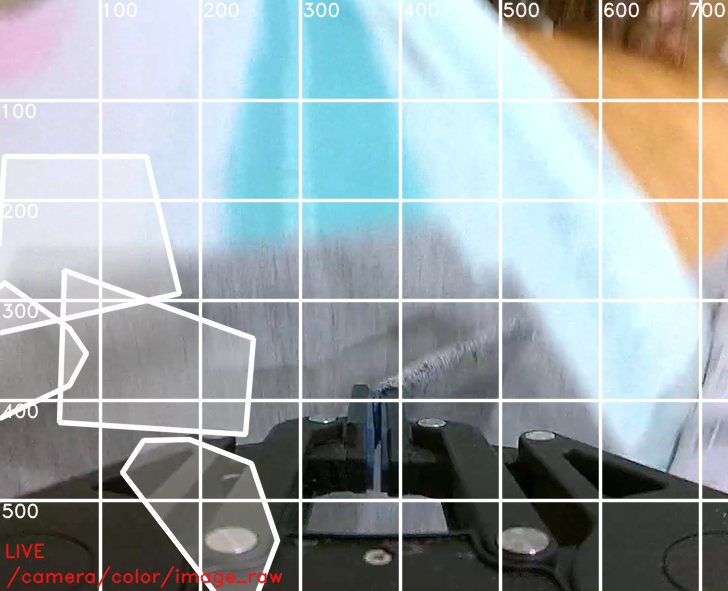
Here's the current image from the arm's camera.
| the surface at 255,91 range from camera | 31.7cm |
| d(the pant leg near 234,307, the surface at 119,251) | 9.1cm |
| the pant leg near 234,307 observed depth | 17.6cm |
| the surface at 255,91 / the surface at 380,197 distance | 13.1cm |
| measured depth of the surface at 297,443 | 8.8cm |
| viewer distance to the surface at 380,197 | 26.8cm |
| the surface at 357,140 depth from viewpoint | 29.7cm |
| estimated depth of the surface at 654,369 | 22.2cm |
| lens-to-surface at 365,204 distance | 26.3cm |
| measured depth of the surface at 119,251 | 22.3cm |
